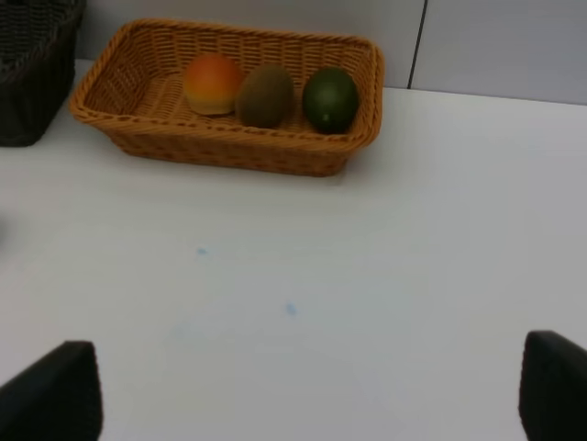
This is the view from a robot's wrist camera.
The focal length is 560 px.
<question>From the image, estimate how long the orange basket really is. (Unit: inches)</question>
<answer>11.5</answer>
